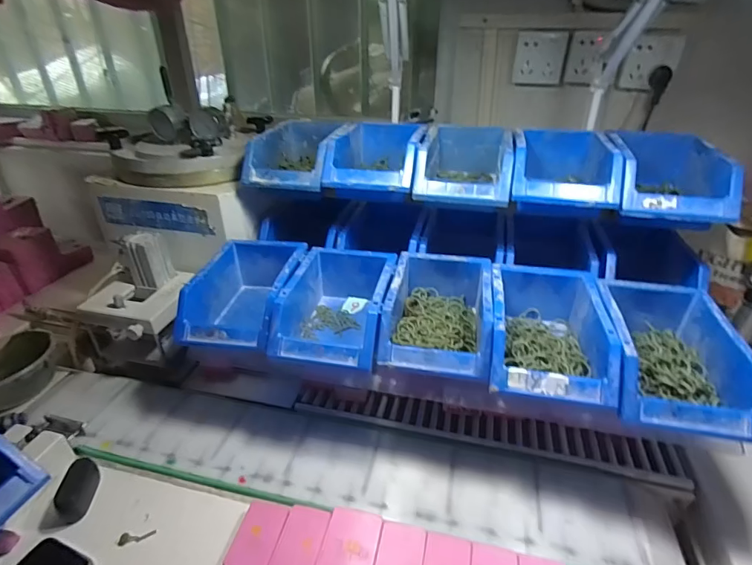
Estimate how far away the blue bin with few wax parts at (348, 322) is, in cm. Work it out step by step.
Endpoints: (340, 250), (322, 366)
Real size ≈ 14.9 cm
Apparent size = sqrt((340 - 322)^2 + (366 - 250)^2) = 117 px
Focal length ≈ 420 px
Distance from the camera = focal length * real size / apparent size = 420 * 14.9 / 117 = 53.5 cm
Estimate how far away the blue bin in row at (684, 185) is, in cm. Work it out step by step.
Endpoints: (623, 178), (744, 178)
Real size ≈ 15.5 cm
Apparent size = 744 - 623 = 121 px
Distance from the camera = focal length * real size / apparent size = 420 * 15.5 / 121 = 53.8 cm
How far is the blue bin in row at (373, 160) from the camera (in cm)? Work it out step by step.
Endpoints: (323, 161), (414, 161)
Real size ≈ 13.6 cm
Apparent size = 414 - 323 = 91 px
Distance from the camera = focal length * real size / apparent size = 420 * 13.6 / 91 = 62.8 cm
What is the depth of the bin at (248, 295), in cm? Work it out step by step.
Endpoints: (175, 340), (306, 245)
Real size ≈ 21.7 cm
Apparent size = sqrt((306 - 175)^2 + (340 - 245)^2) = 162 px
Distance from the camera = focal length * real size / apparent size = 420 * 21.7 / 162 = 56.3 cm
